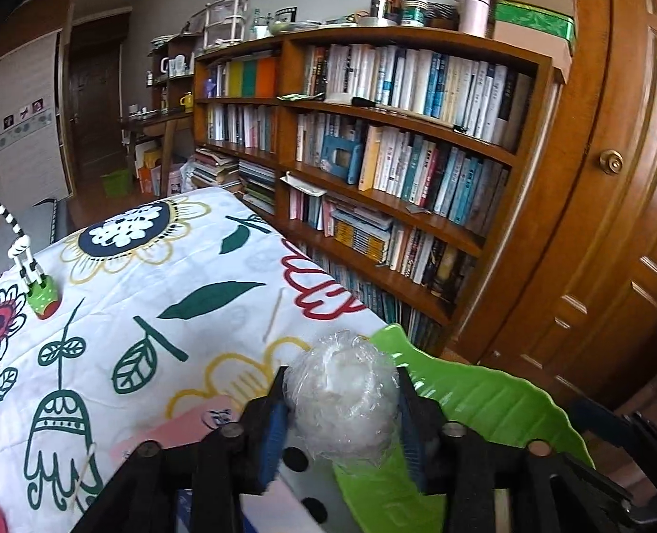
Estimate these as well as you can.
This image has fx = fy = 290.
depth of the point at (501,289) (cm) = 86.2
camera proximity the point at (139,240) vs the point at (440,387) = point at (440,387)
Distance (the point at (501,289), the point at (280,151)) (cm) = 92.4
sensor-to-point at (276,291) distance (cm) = 29.4
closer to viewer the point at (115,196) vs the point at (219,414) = point at (219,414)
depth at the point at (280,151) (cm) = 103.5
